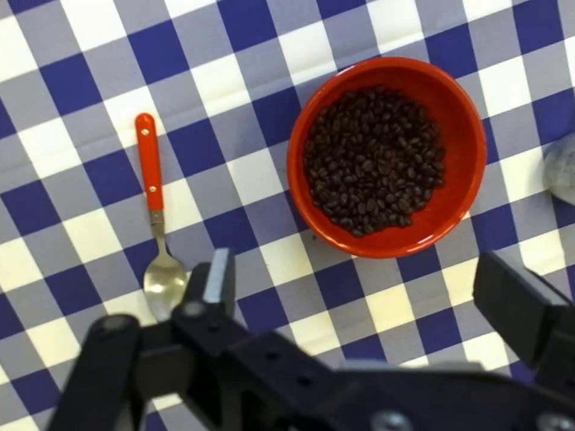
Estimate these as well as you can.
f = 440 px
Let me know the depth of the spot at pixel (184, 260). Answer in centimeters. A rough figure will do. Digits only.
42
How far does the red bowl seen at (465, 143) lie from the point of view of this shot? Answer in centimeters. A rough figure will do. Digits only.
38
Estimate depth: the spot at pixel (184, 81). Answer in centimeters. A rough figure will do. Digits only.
38
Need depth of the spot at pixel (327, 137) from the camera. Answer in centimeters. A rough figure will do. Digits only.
39
